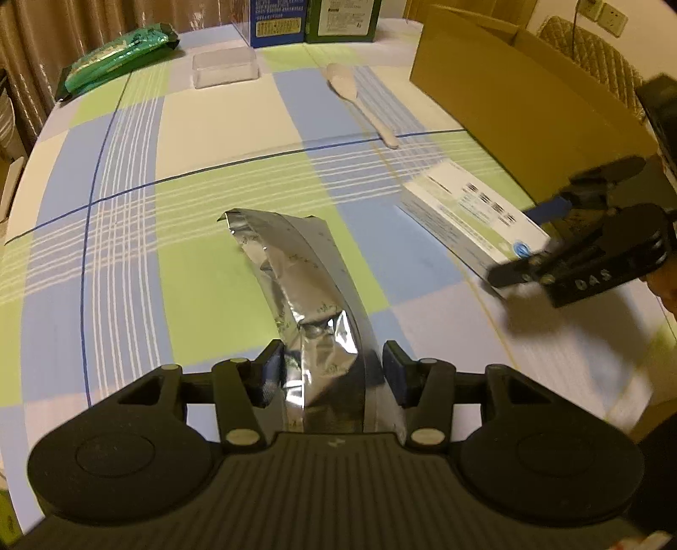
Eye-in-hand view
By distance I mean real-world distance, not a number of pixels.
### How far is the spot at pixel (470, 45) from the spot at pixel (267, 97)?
I get 24.6cm.

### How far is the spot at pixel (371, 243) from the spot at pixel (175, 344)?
I get 15.9cm.

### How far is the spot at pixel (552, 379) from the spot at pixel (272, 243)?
I get 22.9cm.

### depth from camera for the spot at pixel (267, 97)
About 32.6cm from the camera.

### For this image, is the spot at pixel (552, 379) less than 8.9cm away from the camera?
No.

